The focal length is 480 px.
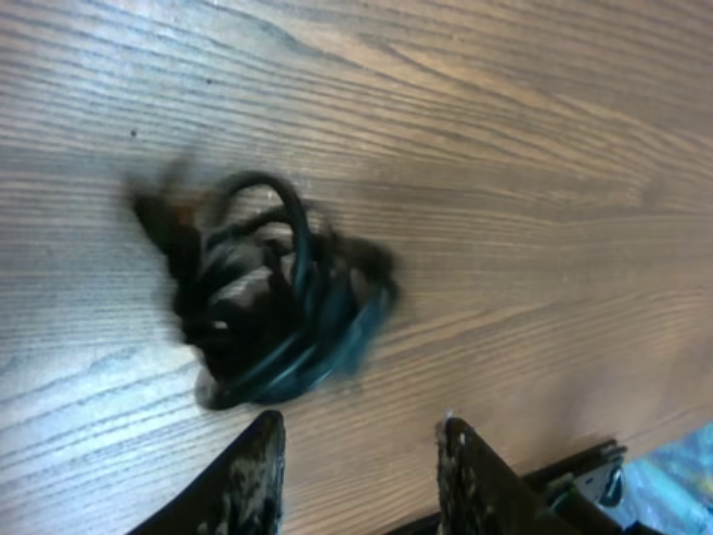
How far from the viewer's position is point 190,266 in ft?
0.785

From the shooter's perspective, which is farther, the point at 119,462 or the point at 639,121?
the point at 639,121

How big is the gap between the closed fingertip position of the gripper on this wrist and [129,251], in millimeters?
170

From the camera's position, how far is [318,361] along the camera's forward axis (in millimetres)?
270

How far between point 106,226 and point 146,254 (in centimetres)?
2.1

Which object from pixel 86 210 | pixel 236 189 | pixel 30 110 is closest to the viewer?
pixel 30 110

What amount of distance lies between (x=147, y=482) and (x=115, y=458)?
2.7cm

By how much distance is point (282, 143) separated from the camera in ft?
0.794

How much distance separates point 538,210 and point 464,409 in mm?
175

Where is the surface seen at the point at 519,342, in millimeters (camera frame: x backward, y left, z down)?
(-412, -141, 65)

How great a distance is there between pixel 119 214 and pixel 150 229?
0.048 ft

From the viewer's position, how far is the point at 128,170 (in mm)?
211

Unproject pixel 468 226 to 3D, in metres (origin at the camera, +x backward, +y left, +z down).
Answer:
(-0.331, -0.077, -0.028)

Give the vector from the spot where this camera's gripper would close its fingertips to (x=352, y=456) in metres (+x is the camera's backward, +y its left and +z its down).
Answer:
(-0.257, 0.004, 0.105)

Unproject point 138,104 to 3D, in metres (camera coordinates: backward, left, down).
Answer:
(-0.204, 0.091, -0.068)

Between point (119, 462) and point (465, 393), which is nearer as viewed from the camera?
point (119, 462)

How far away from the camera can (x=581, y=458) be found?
0.560m

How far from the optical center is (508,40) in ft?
0.963

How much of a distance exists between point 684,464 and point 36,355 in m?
1.113

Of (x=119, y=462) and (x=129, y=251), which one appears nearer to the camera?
(x=129, y=251)

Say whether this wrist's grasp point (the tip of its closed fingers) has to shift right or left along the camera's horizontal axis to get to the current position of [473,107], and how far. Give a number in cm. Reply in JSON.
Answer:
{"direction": "right", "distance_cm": 7.1}

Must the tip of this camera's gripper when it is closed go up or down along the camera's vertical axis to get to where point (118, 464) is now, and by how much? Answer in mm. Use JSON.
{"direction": "down", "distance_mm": 70}

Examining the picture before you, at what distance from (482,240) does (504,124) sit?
0.263ft

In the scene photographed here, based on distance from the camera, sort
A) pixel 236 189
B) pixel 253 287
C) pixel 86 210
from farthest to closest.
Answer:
pixel 253 287
pixel 236 189
pixel 86 210

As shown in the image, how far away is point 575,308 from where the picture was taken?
442mm

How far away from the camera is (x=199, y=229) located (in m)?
0.236

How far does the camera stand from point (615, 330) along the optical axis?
1.643ft
